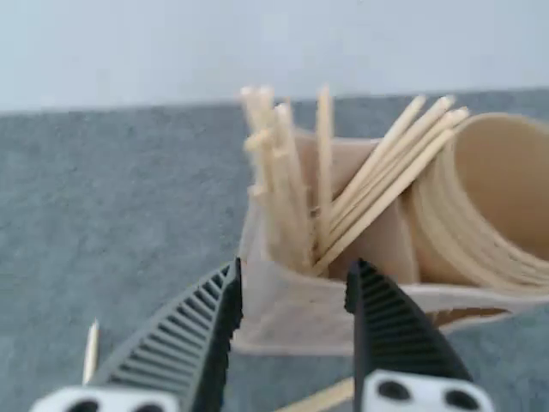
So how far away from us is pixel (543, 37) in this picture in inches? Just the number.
18.1
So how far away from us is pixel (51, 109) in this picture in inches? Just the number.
13.8
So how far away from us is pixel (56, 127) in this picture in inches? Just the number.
13.5
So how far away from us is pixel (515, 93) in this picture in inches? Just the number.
20.4
